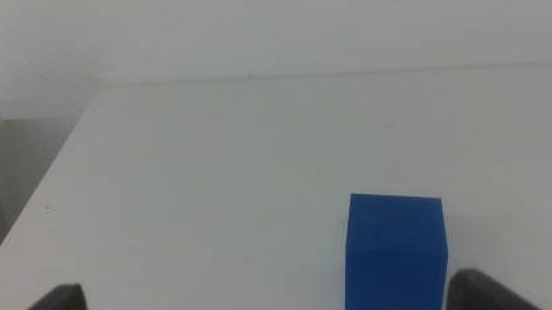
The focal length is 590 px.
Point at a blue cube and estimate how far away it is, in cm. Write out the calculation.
Pixel: (395, 258)
Edges: (345, 256), (446, 262)
Size in pixels = √((446 − 345)² + (262 − 256)²) = 101 px
True size ≈ 5.0 cm
Distance = focal length × true size ÷ size in pixels = 590 × 5.0 ÷ 101 = 29.2 cm
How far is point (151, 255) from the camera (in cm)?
39.8
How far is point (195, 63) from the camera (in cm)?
63.0
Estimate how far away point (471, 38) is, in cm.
60.1
